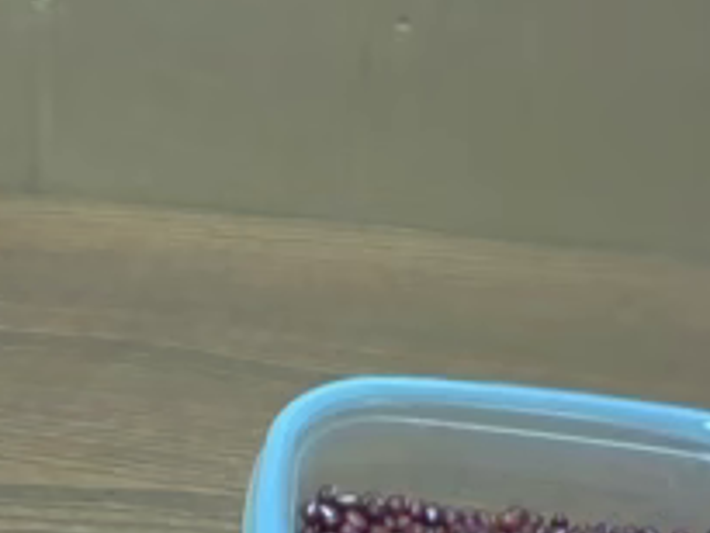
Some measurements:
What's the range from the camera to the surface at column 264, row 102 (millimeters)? 604
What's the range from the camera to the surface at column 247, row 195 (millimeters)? 626
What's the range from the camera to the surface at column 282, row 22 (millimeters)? 587
